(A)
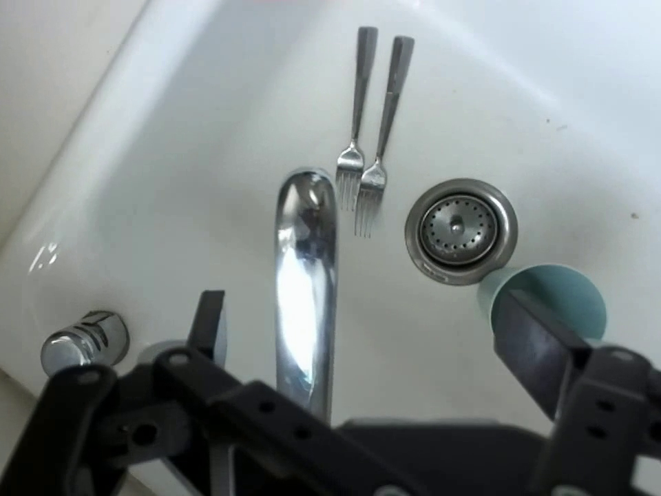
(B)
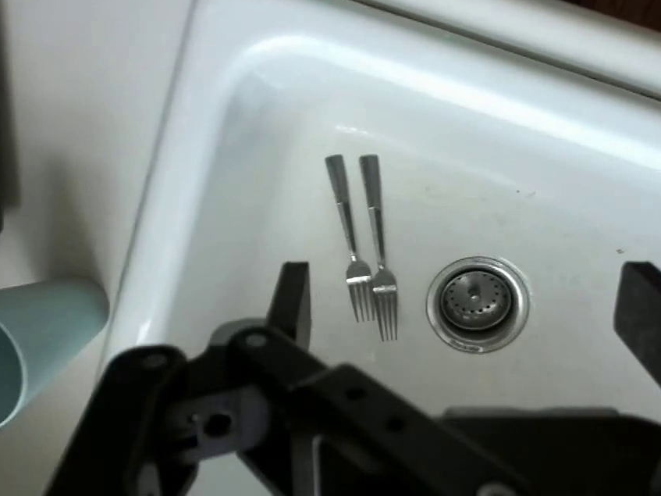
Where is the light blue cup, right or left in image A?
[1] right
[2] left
[1] right
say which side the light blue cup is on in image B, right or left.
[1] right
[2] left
[2] left
